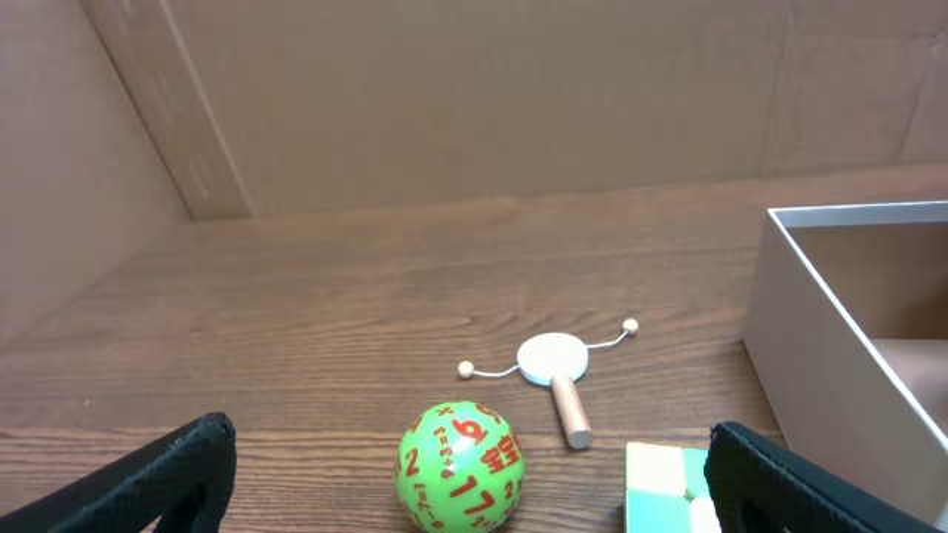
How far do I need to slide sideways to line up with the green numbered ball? left: 0.6 cm
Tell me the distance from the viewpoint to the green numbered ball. 21.7 cm
